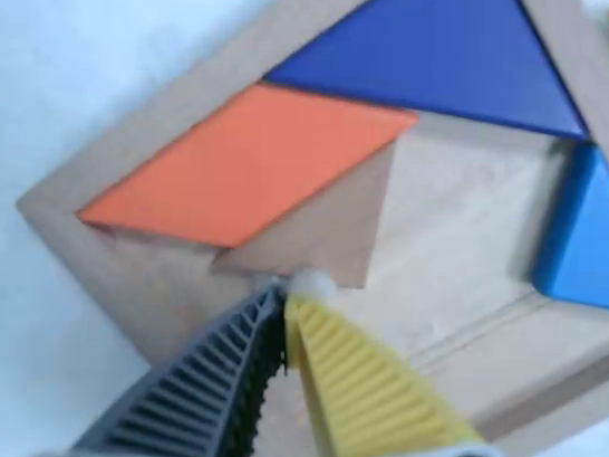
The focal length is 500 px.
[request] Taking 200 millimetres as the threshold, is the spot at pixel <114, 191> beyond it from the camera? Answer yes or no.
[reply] no
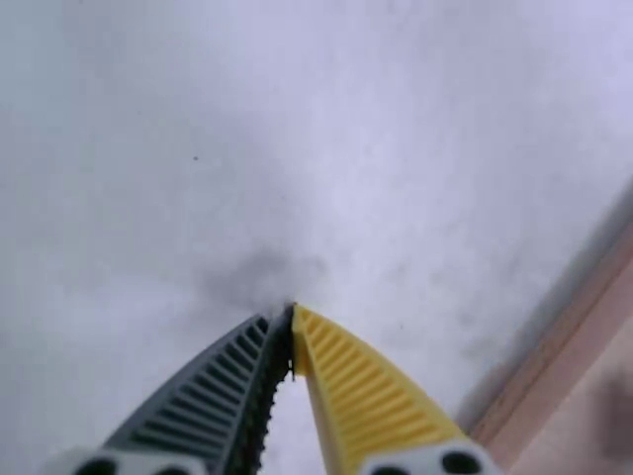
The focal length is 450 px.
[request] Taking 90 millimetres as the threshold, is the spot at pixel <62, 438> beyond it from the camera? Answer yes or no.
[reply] yes
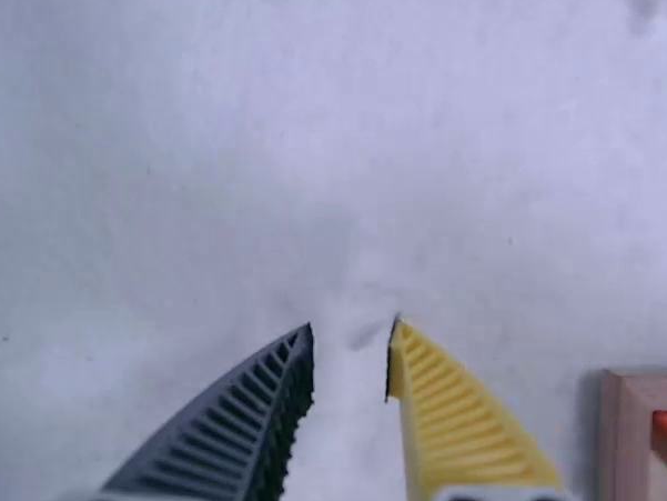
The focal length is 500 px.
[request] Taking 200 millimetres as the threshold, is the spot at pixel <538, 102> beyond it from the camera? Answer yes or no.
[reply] no
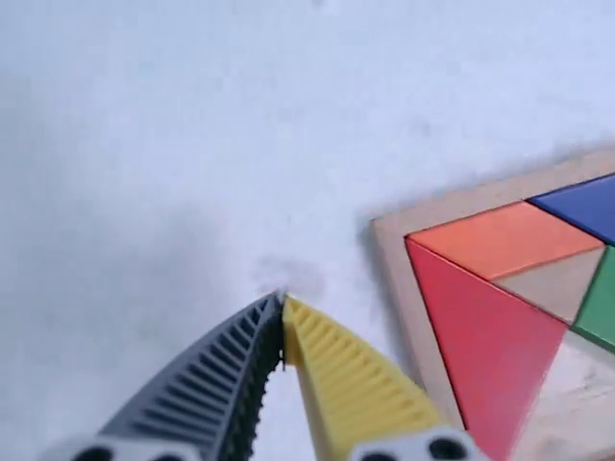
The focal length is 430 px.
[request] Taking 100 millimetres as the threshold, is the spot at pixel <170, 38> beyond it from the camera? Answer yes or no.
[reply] yes
